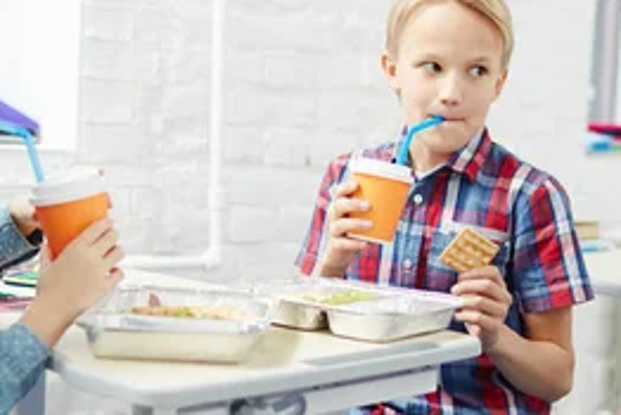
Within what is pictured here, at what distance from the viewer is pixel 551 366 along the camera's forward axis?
1904 mm

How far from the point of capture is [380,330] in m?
1.63

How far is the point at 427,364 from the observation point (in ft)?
5.31

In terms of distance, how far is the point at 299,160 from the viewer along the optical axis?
3.27m

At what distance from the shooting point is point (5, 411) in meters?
1.42

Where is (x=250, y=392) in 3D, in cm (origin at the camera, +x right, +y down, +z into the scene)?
(-7, 20, 143)

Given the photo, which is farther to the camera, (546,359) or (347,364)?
(546,359)

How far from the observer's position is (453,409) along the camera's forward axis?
6.34ft

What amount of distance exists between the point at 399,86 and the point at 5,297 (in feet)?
2.22

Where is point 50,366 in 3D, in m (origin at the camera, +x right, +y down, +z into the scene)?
(-0.29, 0.18, 1.50)

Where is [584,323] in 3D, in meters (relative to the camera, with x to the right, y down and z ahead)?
(0.86, 0.37, 4.01)

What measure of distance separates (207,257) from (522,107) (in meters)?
1.18

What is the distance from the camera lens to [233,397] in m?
1.42

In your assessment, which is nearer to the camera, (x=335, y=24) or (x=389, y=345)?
(x=389, y=345)

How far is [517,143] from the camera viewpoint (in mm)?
3770

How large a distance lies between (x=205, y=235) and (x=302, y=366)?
1683 mm

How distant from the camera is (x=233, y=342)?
149cm

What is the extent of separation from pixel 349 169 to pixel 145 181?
1.26 meters

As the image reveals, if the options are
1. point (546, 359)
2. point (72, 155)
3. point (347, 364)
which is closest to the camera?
point (347, 364)

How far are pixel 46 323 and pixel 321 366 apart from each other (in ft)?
1.04

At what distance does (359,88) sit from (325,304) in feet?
5.74

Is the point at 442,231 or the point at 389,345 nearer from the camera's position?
the point at 389,345

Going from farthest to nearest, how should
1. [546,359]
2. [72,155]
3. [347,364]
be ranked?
[72,155]
[546,359]
[347,364]
